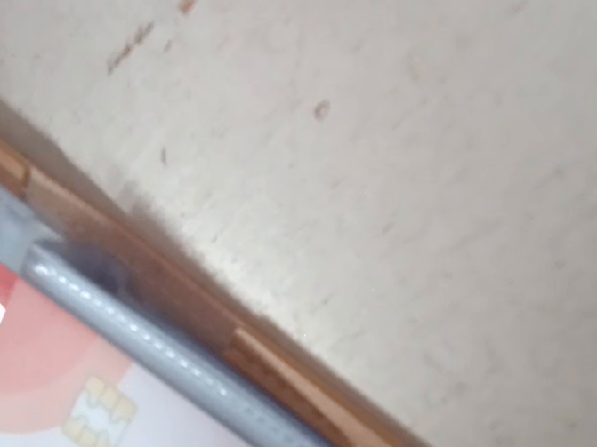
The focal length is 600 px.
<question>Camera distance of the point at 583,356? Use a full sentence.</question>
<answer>From the lens, the point at 583,356 is about 74 millimetres away.</answer>
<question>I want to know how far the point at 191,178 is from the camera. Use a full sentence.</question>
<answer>The picture puts the point at 191,178 at a depth of 90 millimetres.</answer>
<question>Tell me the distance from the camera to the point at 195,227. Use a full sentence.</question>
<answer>The distance between the lens and the point at 195,227 is 90 millimetres.</answer>
